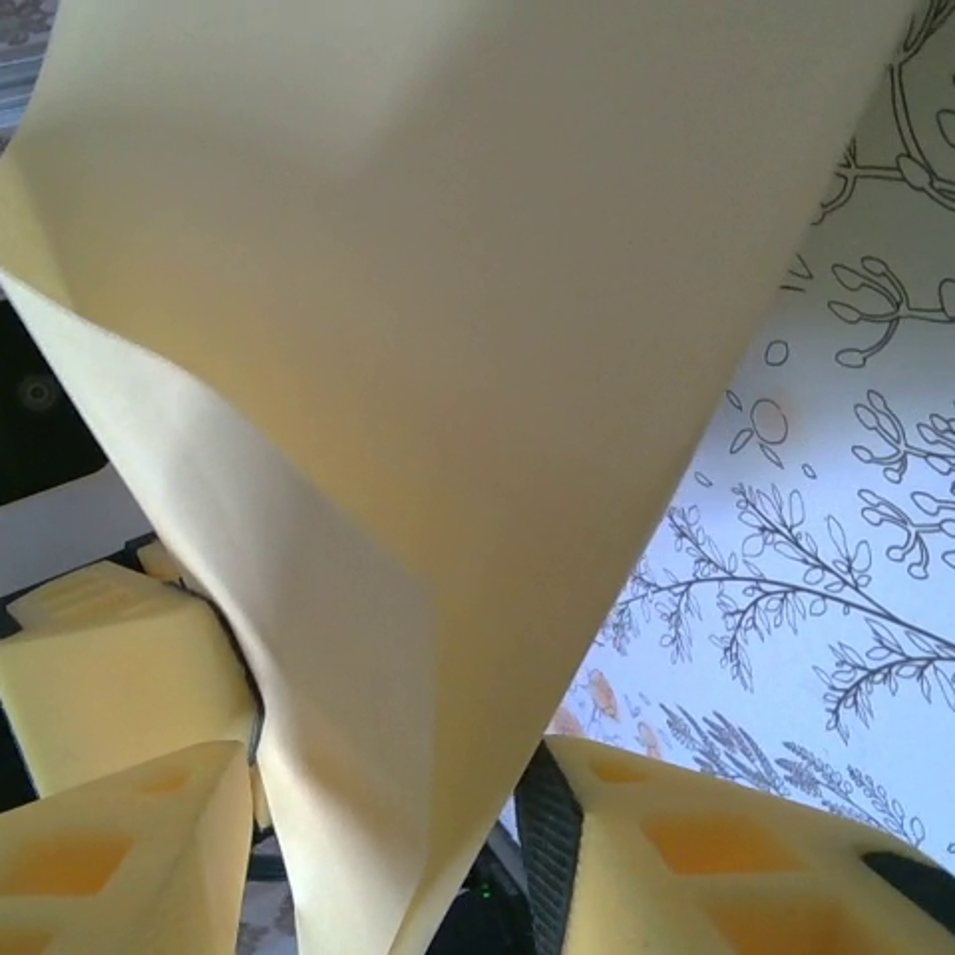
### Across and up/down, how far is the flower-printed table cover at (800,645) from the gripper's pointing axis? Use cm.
8.4 right; 2.4 down

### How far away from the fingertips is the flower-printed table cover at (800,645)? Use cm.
10.3

